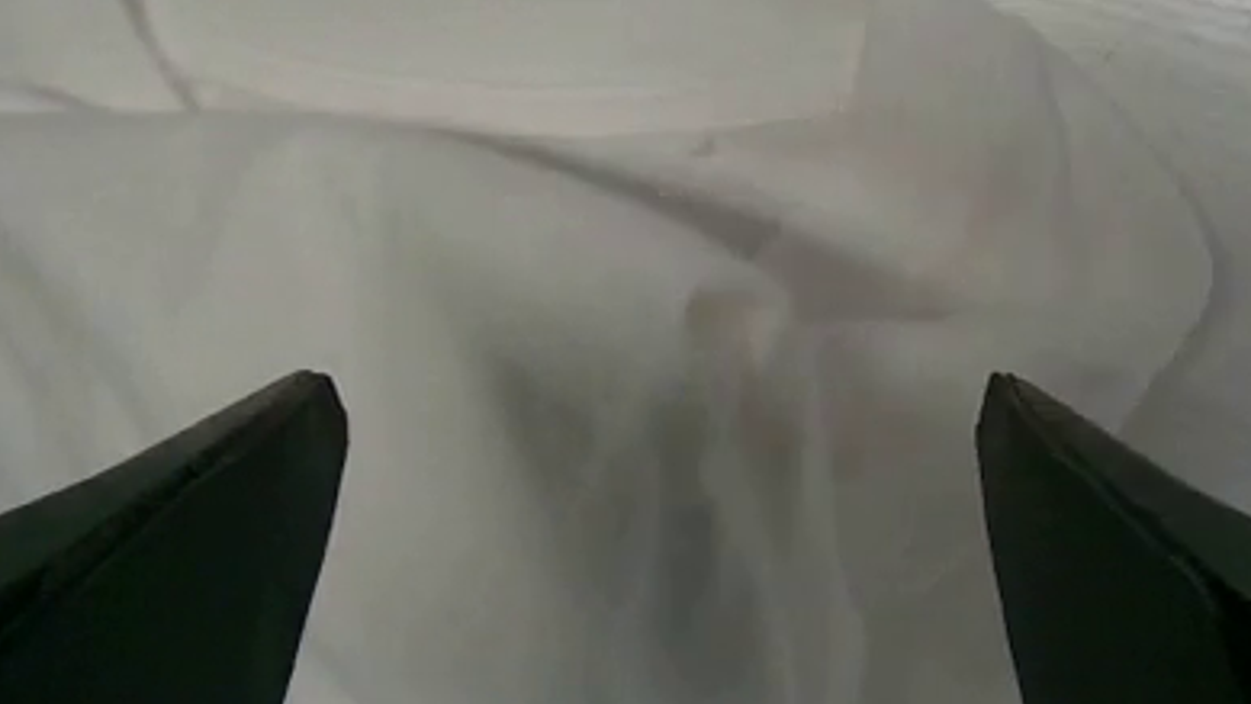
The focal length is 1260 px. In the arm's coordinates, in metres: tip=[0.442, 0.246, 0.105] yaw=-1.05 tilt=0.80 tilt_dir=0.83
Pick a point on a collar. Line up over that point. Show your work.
Collar: at (490, 56)
Going straight down, the gripper lands at: (814, 299)
Error right in the image ≈ -0.062 m
Error up in the image ≈ 0.044 m
Image right, in the arm's axes = (cos(yaw), sin(yaw)) = (cos(-1.05), sin(-1.05)) = (0.498, -0.867)
Image up, in the arm's axes = (-sin(yaw), cos(yaw)) = (0.867, 0.498)
Move = error right * image right + error up * image up = -0.062 * (0.498, -0.867) + 0.044 * (0.867, 0.498) = (0.007, 0.076) m
Target = tip + move = (0.442, 0.246) + (0.007, 0.076) = (0.449, 0.322) m
Length of the move = sqrt(0.007^2 + 0.076^2) = 0.076 m
Lined up already (within 0.02 m)? 0.076 >= 0.02, so no
